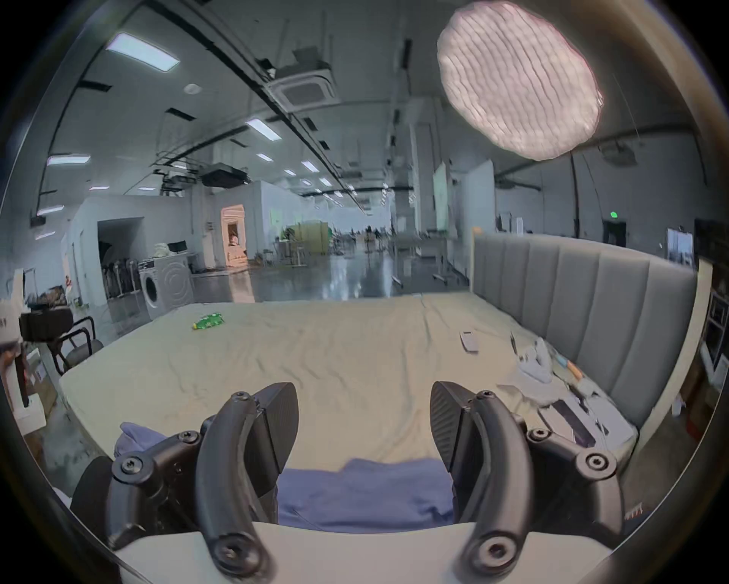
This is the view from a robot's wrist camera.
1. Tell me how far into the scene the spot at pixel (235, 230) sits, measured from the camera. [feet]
It's 22.1 feet away.
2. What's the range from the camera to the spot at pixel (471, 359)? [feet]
Roughly 1.9 feet from the viewpoint.
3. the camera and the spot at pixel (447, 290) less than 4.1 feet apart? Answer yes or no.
No
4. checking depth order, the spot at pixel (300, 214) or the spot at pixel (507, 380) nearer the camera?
The spot at pixel (507, 380) is closer.
